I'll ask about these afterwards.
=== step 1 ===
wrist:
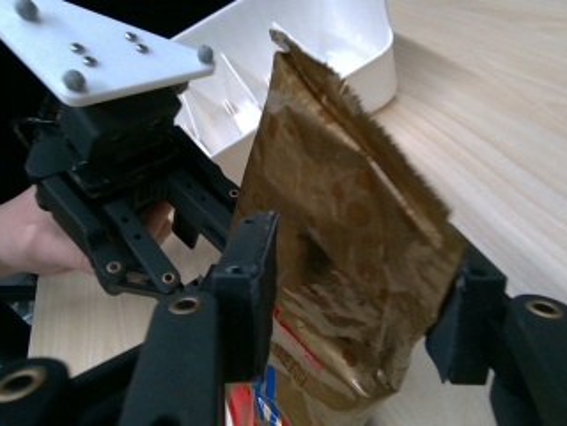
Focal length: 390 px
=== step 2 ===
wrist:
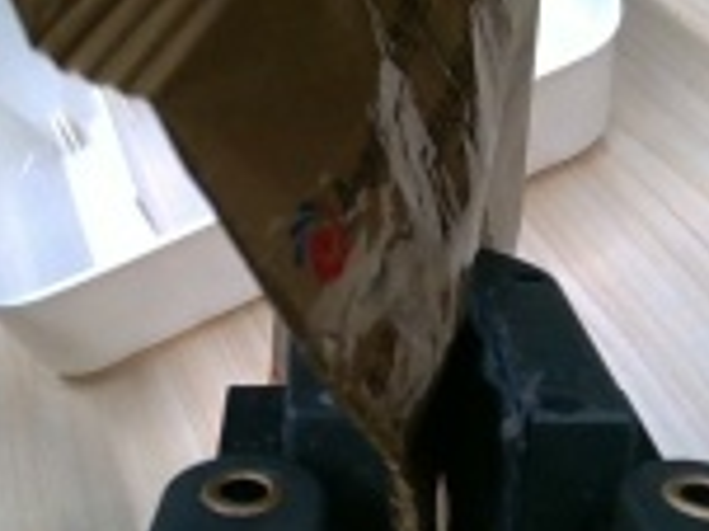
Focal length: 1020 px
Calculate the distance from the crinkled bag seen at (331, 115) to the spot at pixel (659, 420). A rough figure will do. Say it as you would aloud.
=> twenty-four centimetres
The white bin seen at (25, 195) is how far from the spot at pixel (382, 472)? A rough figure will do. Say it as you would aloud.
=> thirty-five centimetres
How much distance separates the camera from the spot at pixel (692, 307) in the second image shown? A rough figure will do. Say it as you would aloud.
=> thirty-one centimetres
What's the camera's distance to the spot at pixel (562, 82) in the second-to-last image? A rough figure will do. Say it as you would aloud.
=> twenty-six centimetres
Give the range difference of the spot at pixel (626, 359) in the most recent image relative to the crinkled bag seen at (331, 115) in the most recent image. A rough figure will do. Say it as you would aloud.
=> twenty-three centimetres
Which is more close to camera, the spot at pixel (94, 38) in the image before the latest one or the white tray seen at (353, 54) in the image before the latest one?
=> the spot at pixel (94, 38) in the image before the latest one
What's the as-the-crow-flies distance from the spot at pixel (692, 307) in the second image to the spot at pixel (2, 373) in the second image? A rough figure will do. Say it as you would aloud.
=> twenty-three centimetres
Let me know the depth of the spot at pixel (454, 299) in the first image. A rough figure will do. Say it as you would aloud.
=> seven centimetres
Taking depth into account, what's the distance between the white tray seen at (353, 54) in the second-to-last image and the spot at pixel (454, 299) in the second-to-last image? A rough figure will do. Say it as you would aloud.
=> thirty-five centimetres
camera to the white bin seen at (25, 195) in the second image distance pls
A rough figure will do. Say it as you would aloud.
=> forty centimetres
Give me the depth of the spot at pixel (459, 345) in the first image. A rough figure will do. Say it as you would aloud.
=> seven centimetres
